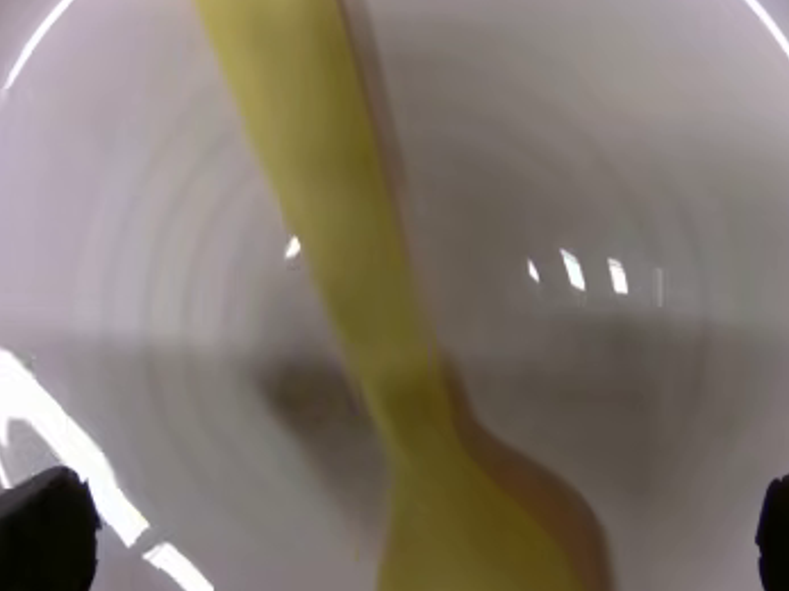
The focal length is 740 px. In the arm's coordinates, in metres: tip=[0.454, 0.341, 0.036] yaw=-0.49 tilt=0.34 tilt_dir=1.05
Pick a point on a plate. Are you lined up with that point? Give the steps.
Plate: at (728, 176)
Spot straight below the gripper: (423, 423)
Error right in the image ≈ 0.051 m
Error up in the image ≈ 0.044 m
Image right, in the arm's axes = (cos(yaw), sin(yaw)) = (cos(-0.49), sin(-0.49)) = (0.882, -0.471)
Image up, in the arm's axes = (-sin(yaw), cos(yaw)) = (0.471, 0.882)
Move = error right × image right + error up × image up = 0.051 × (0.882, -0.471) + 0.044 × (0.471, 0.882) = (0.066, 0.015) m
New position = tip + move = (0.454, 0.341) + (0.066, 0.015) = (0.520, 0.356) m
Distance to move = √(0.066² + 0.015²) = 0.068 m
Lined up (within 0.02 m)? 0.068 ≥ 0.02, so no
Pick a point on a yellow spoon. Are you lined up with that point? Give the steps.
Yellow spoon: at (353, 278)
Spot straight below the gripper: (423, 423)
Error right in the image ≈ -0.012 m
Error up in the image ≈ 0.025 m
Image right, in the arm's axes = (cos(yaw), sin(yaw)) = (cos(-0.49), sin(-0.49)) = (0.882, -0.471)
Image up, in the arm's axes = (-sin(yaw), cos(yaw)) = (0.471, 0.882)
Move = error right × image right + error up × image up = -0.012 × (0.882, -0.471) + 0.025 × (0.471, 0.882) = (0.001, 0.028) m
New position = tip + move = (0.454, 0.341) + (0.001, 0.028) = (0.455, 0.369) m
Distance to move = √(0.001² + 0.028²) = 0.028 m
Lined up (within 0.02 m)? 0.028 ≥ 0.02, so no
